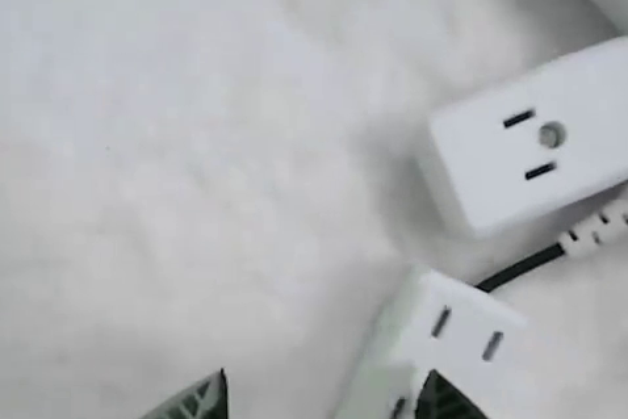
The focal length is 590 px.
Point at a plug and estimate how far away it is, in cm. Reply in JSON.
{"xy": [535, 145], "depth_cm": 12.7}
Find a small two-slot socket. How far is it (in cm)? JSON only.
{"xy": [439, 326], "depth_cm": 14.7}
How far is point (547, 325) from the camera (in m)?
0.15
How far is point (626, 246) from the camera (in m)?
0.14
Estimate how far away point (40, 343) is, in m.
0.17
